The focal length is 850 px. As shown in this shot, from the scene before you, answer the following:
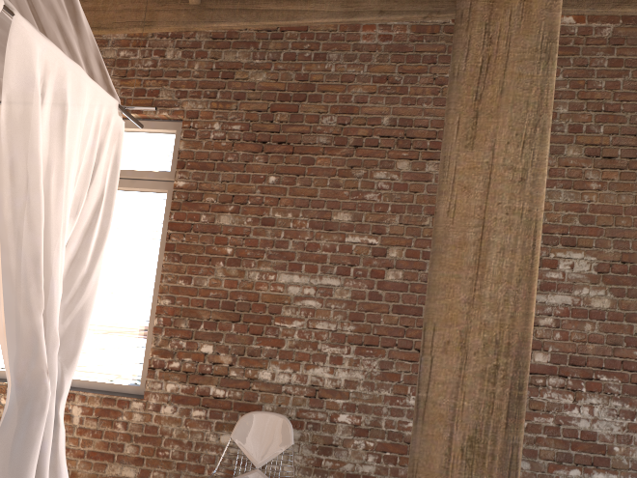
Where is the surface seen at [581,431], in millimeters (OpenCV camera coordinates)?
(1442, 1049, 4605)

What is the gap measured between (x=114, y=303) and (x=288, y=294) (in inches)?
46.1

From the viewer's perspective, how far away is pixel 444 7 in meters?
5.24

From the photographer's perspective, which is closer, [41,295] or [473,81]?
[473,81]

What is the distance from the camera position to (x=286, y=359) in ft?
16.5

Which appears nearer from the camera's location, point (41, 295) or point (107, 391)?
point (41, 295)

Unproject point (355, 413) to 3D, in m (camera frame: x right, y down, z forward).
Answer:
(0.22, 1.01, 4.87)

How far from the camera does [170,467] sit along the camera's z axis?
501 cm

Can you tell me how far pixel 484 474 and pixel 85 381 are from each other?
370 centimetres

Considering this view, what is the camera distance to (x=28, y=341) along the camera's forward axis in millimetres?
3062

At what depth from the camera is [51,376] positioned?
315 centimetres

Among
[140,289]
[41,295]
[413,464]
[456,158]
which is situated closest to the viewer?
[413,464]

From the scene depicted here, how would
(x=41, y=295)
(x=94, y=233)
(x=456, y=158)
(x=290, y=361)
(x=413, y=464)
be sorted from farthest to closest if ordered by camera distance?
(x=290, y=361) > (x=94, y=233) > (x=41, y=295) > (x=456, y=158) > (x=413, y=464)

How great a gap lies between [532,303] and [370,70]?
10.8 ft

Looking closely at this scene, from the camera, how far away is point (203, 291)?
522 centimetres

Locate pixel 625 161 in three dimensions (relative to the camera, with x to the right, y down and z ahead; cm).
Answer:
(173, -43, 488)

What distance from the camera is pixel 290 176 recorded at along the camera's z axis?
527 centimetres

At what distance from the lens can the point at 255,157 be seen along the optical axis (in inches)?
210

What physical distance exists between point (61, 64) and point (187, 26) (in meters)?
2.60

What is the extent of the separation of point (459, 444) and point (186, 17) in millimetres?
4091

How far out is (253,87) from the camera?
544cm

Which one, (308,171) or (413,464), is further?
(308,171)

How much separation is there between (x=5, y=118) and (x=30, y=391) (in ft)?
3.30
